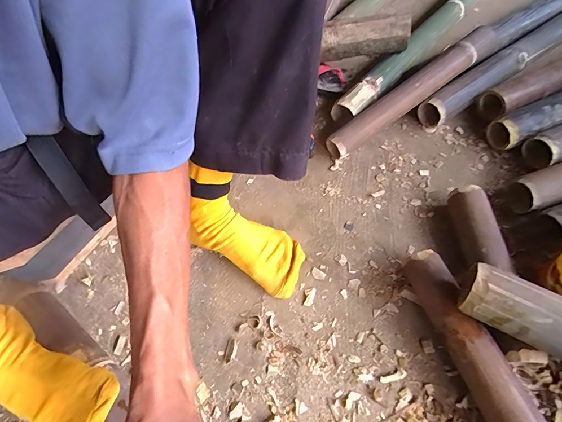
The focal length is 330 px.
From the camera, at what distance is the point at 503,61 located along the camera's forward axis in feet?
1.89

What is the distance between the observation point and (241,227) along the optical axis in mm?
475

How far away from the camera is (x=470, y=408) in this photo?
370 millimetres

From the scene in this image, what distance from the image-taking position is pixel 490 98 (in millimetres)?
566

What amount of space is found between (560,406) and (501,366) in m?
0.09

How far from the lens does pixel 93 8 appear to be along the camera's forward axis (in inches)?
7.44

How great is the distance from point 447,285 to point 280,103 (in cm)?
29.4

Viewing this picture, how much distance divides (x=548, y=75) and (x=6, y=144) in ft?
2.42

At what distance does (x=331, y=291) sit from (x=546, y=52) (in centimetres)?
55.0

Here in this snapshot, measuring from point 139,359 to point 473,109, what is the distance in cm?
64.9

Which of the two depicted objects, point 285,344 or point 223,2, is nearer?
point 223,2

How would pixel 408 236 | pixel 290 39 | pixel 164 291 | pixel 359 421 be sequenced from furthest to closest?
pixel 408 236 > pixel 359 421 > pixel 290 39 > pixel 164 291

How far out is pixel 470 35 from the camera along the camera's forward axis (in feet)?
1.91

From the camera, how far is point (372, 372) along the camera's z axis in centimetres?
40.2

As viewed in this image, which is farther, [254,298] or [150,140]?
[254,298]

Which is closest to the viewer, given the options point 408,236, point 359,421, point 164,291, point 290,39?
point 164,291

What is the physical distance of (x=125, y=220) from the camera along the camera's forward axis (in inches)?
10.52

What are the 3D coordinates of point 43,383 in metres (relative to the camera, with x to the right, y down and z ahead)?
(-0.245, 0.178, 0.335)

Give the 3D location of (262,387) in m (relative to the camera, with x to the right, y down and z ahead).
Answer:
(-0.023, 0.220, 0.405)

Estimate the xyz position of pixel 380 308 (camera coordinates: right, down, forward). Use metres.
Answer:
(0.136, 0.133, 0.445)

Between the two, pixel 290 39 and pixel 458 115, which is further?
pixel 458 115

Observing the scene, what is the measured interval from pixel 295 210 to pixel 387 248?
157 mm

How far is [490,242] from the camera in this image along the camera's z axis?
16.74 inches
